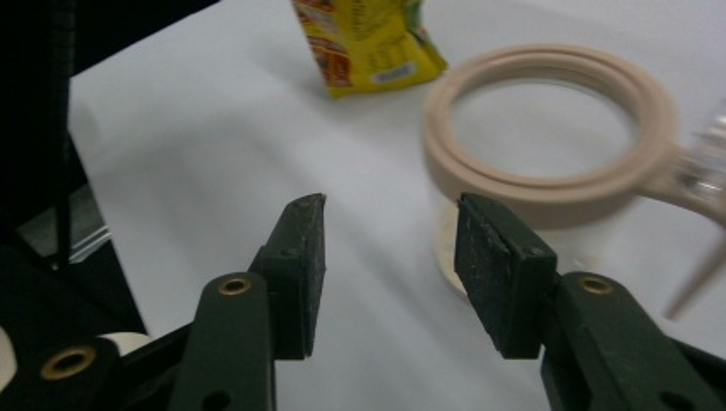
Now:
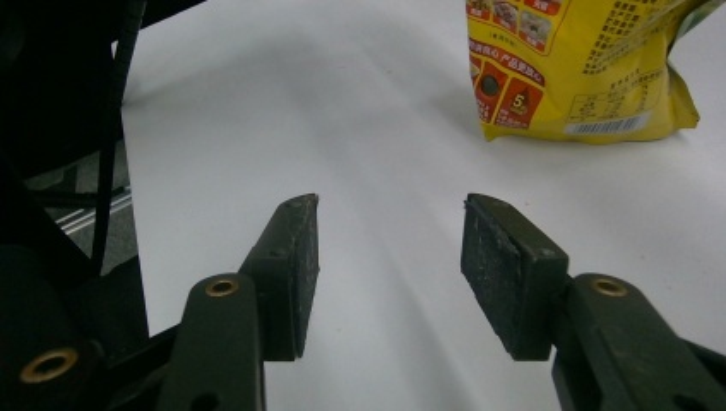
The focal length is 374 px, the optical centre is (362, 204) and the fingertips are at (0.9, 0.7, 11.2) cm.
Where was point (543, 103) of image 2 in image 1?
[353, 66]
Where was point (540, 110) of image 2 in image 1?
[353, 71]
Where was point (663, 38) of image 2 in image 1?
[396, 16]
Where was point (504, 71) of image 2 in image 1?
[327, 51]
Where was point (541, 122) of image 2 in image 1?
[358, 79]
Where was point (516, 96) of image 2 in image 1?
[337, 65]
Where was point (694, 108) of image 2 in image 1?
[441, 56]
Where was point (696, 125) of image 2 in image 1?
[449, 68]
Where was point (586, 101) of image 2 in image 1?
[370, 58]
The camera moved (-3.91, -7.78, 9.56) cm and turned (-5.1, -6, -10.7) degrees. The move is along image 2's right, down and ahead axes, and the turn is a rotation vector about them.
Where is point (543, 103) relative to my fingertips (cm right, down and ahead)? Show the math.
Same point in image 1: (353, 66)
Lens distortion: small
With the camera's turn undone = (353, 66) rotated by (5.1, 6, 10.7) degrees = (423, 30)
Parallax in x = 423 − 543 = -120 px
Pixels from centre = 423 − 362 = 61 px
Depth = (focal length × move right − pixels from centre × move ahead) ÷ parallax = (374 × (-3.91) − 61 × 9.56) ÷ (-120) = (-1462.34 − 583.16) ÷ (-120) = -2045.5 ÷ (-120) = 17.0 cm
Right of the camera = (x − centre x) × depth ÷ focal length = (543 − 362) × 17.0 ÷ 374 = 8.2 cm
Down from the camera = (y − centre y) × depth ÷ focal length = (103 − 204) × 17.0 ÷ 374 = -4.6 cm
From the fingertips = (right, down, depth) − fingertips = (8.2, -4.6, 17.0) − (0.9, 0.7, 11.2) = (7.3, -5.3, 5.8) cm
Would closing now pinch that exact spot? no
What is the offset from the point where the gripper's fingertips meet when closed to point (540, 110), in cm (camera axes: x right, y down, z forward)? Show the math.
Same point in image 1: (353, 71)
Lens distortion: small
With the camera's turn undone = (353, 71) rotated by (5.1, 6, 10.7) degrees = (422, 36)
Parallax in x = 422 − 540 = -118 px
Pixels from centre = 422 − 362 = 60 px
Depth = (focal length × move right − pixels from centre × move ahead) ÷ parallax = (374 × (-3.91) − 60 × 9.56) ÷ (-118) = (-1462.34 − 573.6) ÷ (-118) = -2035.94 ÷ (-118) = 17.3 cm
Right of the camera = (x − centre x) × depth ÷ focal length = (540 − 362) × 17.3 ÷ 374 = 8.2 cm
Down from the camera = (y − centre y) × depth ÷ focal length = (110 − 204) × 17.3 ÷ 374 = -4.3 cm
From the fingertips = (right, down, depth) − fingertips = (8.2, -4.3, 17.3) − (0.9, 0.7, 11.2) = (7.3, -5.0, 6.1) cm
Would closing now pinch that exact spot? no
